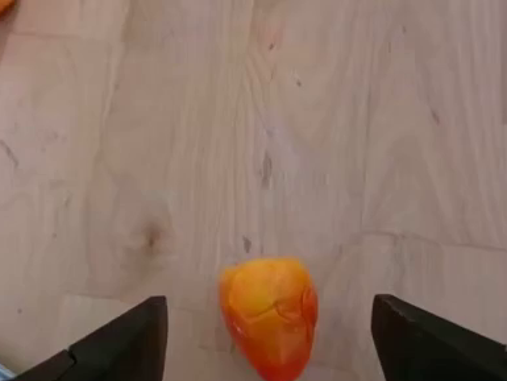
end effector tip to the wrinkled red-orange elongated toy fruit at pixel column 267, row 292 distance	5 millimetres
